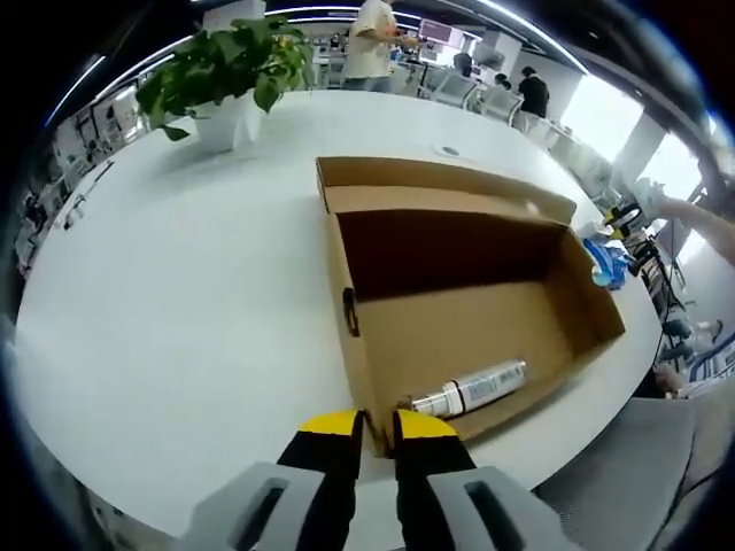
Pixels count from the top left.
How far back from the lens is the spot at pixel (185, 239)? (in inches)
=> I'd estimate 9.3 in.
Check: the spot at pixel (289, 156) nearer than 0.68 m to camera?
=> yes
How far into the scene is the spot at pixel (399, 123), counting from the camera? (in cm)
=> Around 50.1 cm.
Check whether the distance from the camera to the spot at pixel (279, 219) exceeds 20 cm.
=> yes
